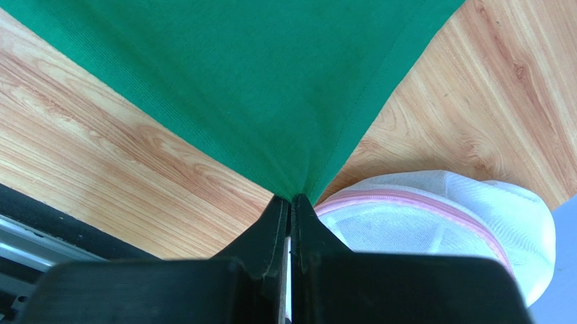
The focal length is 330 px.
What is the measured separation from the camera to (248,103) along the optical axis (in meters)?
0.18

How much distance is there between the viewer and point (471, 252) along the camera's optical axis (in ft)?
0.66

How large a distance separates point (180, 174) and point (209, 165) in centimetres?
1.9

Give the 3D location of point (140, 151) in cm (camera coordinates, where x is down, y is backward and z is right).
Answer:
(-0.6, -18.8, -8.6)

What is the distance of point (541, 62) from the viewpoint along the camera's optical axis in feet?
0.69

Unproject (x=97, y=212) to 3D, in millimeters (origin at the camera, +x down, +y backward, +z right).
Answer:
(32, -202, -119)

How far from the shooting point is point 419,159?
0.23 metres

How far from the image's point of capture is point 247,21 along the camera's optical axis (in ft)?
0.54

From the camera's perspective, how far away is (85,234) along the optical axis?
8.96 inches

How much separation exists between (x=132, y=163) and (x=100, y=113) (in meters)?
0.03

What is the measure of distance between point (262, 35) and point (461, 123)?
147 mm

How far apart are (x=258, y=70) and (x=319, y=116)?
43 millimetres

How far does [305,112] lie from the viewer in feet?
0.62

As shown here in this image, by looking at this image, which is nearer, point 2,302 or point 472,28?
point 472,28

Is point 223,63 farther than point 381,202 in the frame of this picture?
No

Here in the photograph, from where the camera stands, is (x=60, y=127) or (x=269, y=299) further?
(x=60, y=127)

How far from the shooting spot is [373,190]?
204mm
